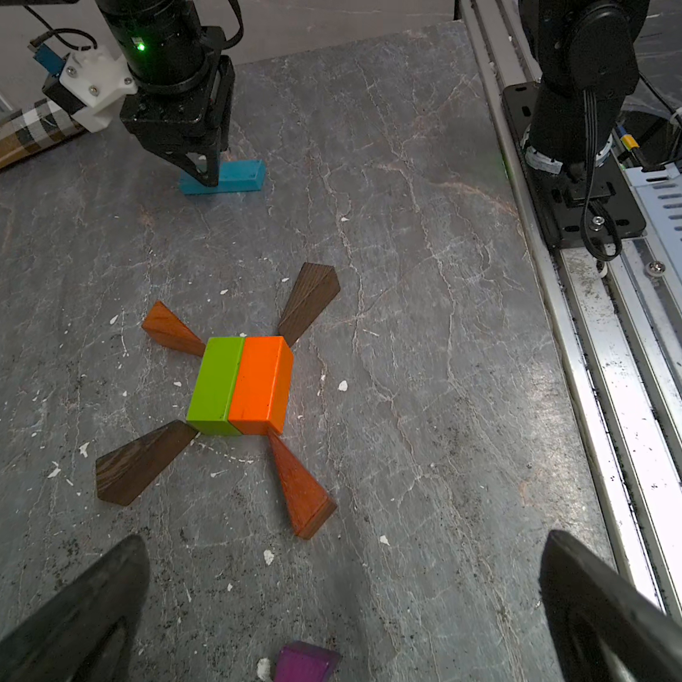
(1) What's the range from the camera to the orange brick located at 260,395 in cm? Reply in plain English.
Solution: Depth: 26.3 cm.
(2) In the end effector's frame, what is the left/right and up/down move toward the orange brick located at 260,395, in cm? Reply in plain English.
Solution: You'd move 5.6 cm to the left and 6.4 cm down.
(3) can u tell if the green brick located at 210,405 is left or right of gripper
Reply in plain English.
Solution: My answer: left.
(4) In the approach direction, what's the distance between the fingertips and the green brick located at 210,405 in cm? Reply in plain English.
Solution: Approximately 15.5 cm.
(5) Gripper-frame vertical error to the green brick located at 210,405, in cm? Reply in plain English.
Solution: For the arm to point straight at the green brick located at 210,405, its up/down shift in gripper coordinates is 7.1 cm down.
